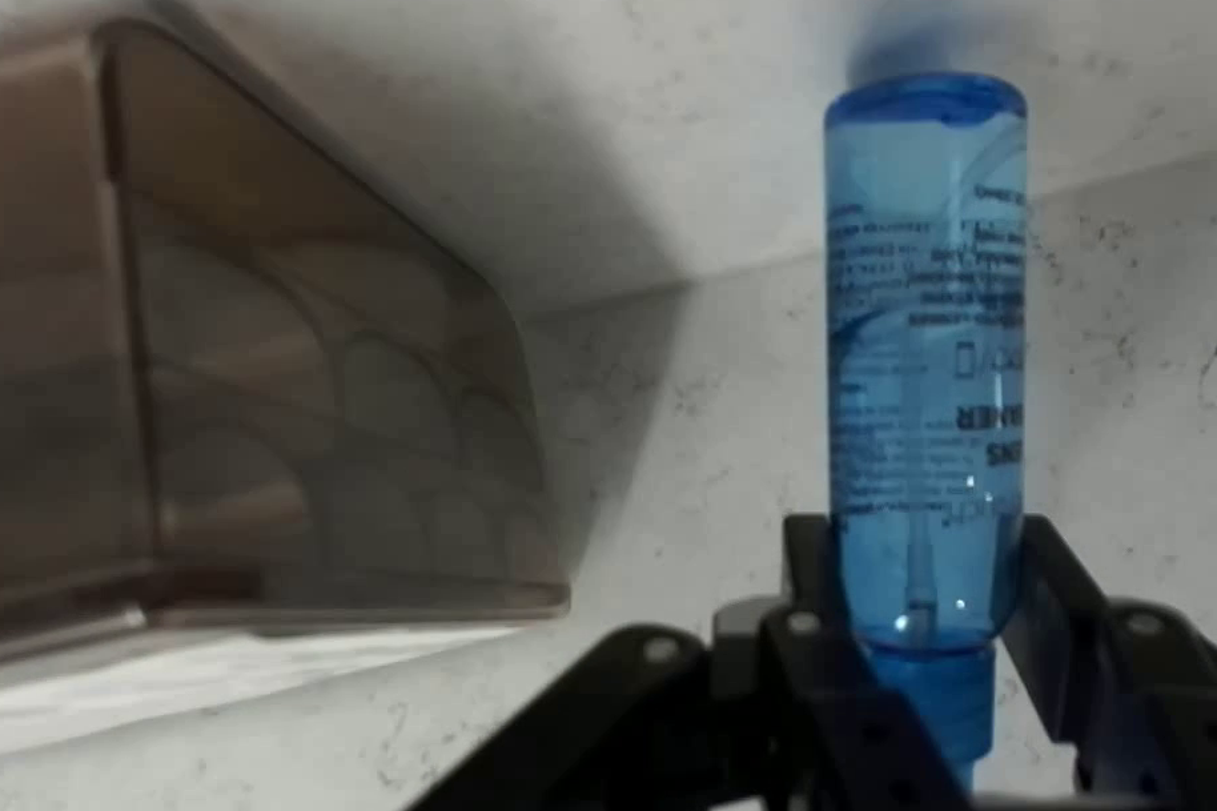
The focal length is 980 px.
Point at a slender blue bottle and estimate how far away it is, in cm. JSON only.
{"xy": [926, 325], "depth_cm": 14.4}
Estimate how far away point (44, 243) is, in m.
0.106
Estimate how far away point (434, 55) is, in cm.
13.7
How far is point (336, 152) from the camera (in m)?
0.155
